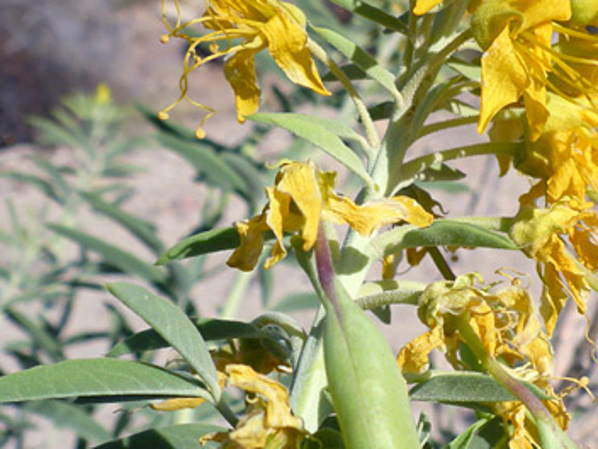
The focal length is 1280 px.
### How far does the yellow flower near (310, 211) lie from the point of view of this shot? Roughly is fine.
4 inches.

